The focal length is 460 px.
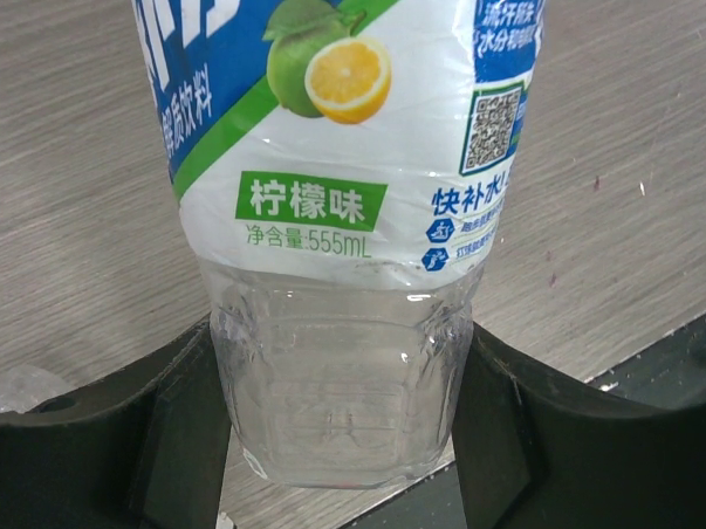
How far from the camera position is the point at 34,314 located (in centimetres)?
23.8

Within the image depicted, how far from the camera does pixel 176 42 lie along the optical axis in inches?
2.73

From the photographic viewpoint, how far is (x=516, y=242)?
11.52 inches

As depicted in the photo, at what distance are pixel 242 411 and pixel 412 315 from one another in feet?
0.17

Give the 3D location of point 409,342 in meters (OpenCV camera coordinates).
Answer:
(0.012, 0.017, 0.102)

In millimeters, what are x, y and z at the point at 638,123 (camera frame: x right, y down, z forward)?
(198, -98, 316)

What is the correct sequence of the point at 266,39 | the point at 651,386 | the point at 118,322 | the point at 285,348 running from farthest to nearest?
the point at 651,386, the point at 118,322, the point at 285,348, the point at 266,39

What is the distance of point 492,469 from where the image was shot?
9.5 cm

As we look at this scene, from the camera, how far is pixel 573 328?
0.970 ft

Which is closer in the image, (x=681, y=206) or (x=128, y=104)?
(x=128, y=104)

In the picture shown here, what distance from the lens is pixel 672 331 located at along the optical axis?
0.31m

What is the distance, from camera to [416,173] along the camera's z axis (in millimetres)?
76

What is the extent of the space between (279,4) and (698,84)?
1.249ft

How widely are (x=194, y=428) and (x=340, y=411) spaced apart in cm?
3.4

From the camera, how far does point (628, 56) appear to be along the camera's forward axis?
31.8 centimetres

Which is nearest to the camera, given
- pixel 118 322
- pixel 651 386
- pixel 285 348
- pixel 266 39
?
pixel 266 39

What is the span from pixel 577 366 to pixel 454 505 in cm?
11.7

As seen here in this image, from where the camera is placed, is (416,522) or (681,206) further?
(681,206)

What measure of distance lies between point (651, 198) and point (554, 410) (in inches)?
12.10

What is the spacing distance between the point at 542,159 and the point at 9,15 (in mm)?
321

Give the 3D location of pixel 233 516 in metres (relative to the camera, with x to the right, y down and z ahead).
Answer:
(-0.066, 0.138, 0.249)

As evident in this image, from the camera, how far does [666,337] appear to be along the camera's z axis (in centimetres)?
30.8

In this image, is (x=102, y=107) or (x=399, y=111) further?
(x=102, y=107)
